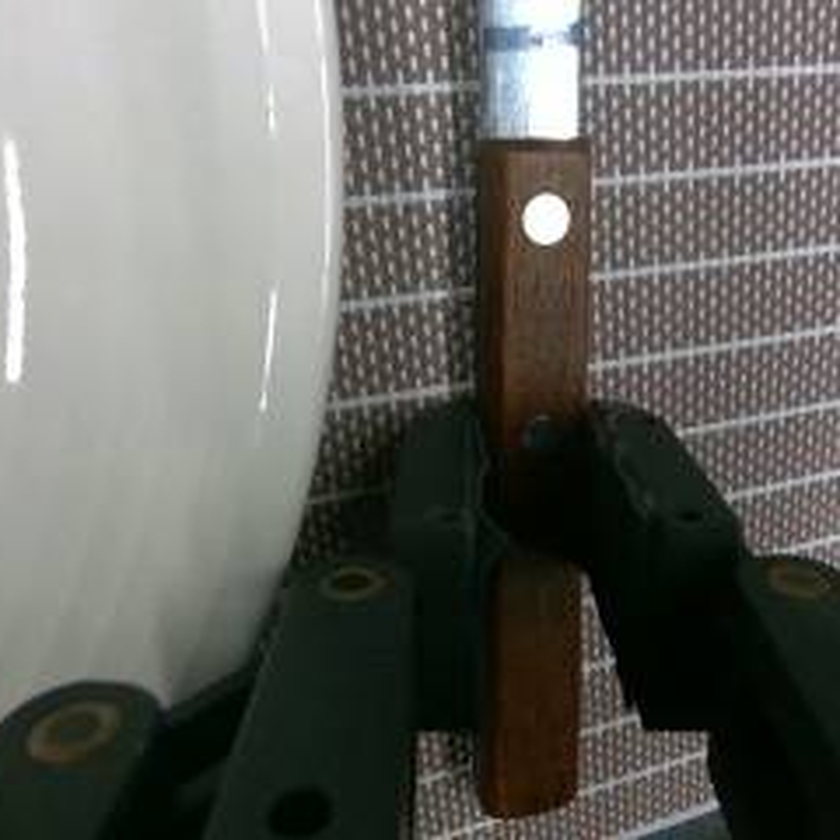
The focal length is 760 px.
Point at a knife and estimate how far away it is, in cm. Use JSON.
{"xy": [533, 148], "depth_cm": 7.8}
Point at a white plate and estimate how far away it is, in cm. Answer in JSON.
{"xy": [36, 176], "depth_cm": 6.2}
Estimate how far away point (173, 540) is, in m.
0.067
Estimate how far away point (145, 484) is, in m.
0.066
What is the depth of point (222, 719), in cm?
6.2
